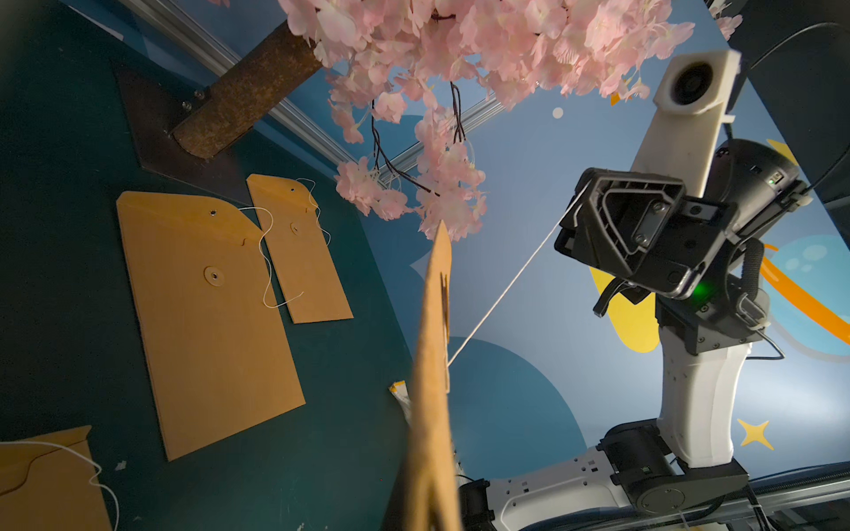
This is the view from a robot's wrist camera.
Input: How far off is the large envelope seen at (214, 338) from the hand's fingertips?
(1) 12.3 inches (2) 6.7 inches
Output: 1
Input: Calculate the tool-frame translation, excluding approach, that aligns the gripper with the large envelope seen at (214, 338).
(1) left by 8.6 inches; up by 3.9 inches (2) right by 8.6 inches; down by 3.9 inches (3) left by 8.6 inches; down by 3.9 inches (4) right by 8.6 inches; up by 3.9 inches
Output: 3
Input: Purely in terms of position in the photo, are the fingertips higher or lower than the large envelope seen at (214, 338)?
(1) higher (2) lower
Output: 2
